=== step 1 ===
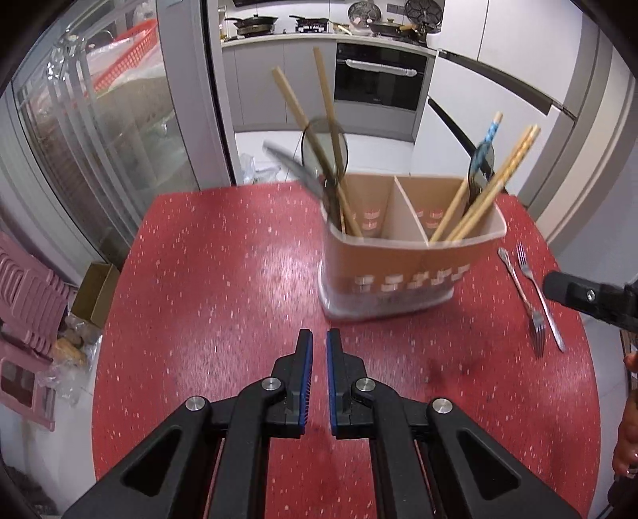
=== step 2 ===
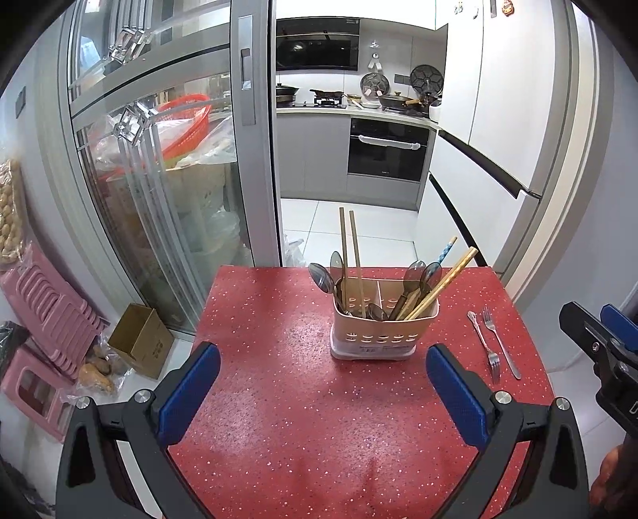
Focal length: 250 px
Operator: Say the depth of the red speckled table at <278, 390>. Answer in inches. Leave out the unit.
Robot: 14.7
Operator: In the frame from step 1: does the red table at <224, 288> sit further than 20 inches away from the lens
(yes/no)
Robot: No.
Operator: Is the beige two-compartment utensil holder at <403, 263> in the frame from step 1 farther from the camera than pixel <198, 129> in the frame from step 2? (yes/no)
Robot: No.
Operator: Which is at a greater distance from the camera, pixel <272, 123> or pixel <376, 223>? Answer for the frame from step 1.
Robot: pixel <272, 123>
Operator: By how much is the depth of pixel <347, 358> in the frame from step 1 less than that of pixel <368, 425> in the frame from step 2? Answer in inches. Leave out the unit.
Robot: 9.2
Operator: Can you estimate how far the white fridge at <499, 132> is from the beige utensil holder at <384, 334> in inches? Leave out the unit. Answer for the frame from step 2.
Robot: 29.0
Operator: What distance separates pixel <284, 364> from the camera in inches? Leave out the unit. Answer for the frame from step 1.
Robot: 3.5
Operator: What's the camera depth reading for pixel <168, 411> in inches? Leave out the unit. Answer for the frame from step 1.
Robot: 7.6
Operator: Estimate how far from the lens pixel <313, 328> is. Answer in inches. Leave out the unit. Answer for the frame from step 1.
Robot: 10.1
